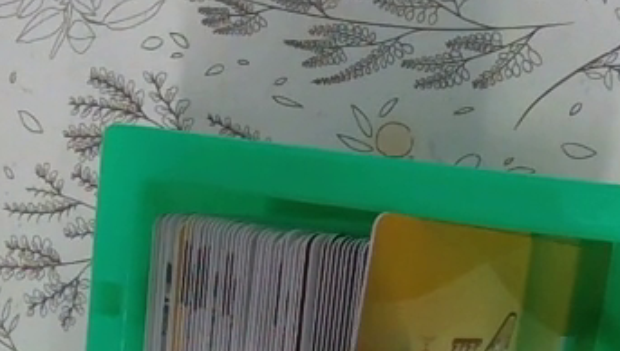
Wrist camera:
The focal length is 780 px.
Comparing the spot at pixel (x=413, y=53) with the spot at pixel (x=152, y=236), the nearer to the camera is the spot at pixel (x=152, y=236).
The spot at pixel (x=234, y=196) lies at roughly 160 mm from the camera.
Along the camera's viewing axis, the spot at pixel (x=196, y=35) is 240 mm out.
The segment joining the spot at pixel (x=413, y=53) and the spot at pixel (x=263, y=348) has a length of 112 mm.
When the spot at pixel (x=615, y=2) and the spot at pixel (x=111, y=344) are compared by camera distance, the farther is the spot at pixel (x=615, y=2).
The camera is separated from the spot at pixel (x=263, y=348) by 142 mm.
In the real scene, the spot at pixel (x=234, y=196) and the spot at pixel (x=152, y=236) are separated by 18 mm, point to point.
